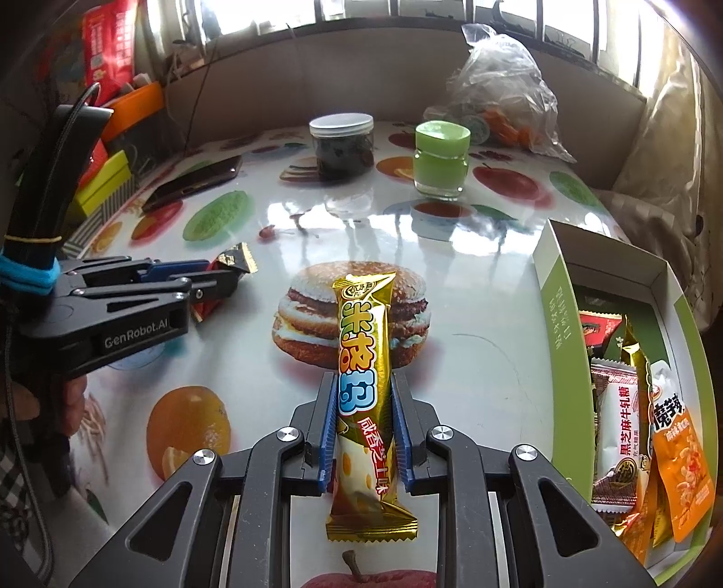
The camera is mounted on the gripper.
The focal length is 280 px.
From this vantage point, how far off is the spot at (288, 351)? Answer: Around 15.3 cm
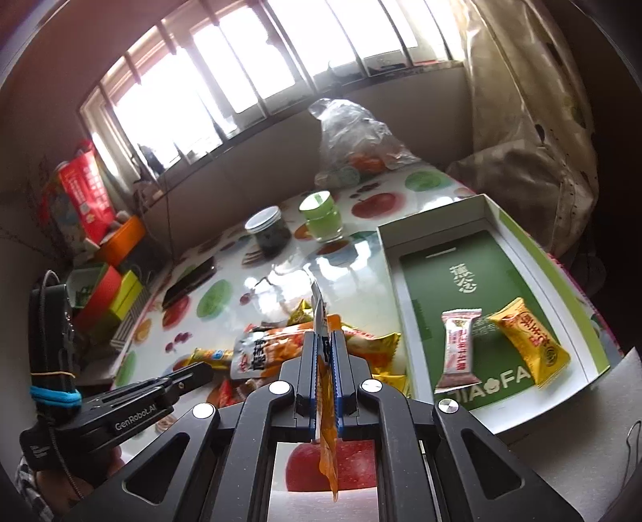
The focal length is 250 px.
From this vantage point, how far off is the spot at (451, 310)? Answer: Around 20.0 cm
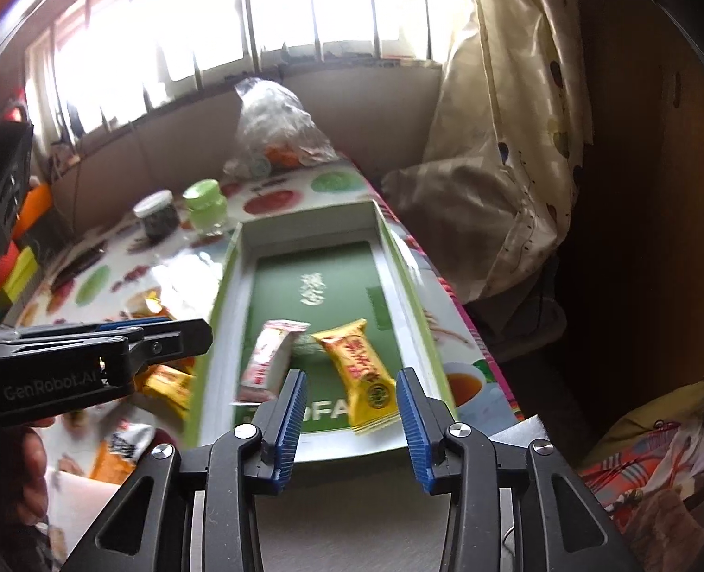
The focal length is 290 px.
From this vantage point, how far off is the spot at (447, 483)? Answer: Around 5.9 cm
